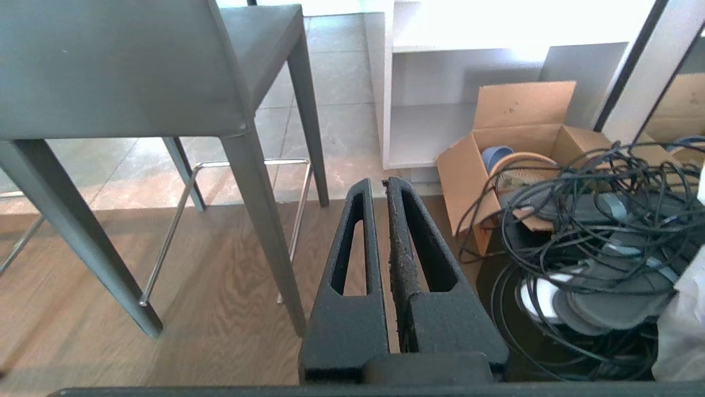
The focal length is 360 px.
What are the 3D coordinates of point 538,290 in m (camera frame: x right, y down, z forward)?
(0.275, 0.131, 0.530)

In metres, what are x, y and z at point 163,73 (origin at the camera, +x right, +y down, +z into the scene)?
(-0.200, -0.136, 0.373)

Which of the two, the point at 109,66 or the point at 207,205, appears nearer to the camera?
the point at 109,66

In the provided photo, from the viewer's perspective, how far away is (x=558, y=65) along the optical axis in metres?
1.043

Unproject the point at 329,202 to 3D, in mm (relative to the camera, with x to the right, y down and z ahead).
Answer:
(-75, 2, 1068)

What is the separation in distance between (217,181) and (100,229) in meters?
0.563

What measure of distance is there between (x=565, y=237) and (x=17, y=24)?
0.712m

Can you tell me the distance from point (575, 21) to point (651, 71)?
0.191 metres

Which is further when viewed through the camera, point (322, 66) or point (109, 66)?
point (322, 66)

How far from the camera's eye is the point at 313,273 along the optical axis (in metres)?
0.897

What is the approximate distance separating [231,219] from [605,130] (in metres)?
1.041

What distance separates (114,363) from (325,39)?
1.821m

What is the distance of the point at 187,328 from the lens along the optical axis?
2.644ft

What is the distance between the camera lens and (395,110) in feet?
3.949

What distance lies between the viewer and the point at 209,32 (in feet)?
1.147

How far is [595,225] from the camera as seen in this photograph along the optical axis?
1.826 ft

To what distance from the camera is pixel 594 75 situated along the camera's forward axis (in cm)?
89.3

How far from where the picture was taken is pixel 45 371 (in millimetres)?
757

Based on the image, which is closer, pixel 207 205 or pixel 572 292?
pixel 572 292

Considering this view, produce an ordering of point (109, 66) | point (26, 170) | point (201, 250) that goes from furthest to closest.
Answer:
point (201, 250)
point (26, 170)
point (109, 66)

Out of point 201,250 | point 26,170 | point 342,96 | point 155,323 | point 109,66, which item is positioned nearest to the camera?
point 109,66

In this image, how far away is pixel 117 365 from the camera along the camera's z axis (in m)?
0.755

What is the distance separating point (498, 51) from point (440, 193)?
0.478 meters
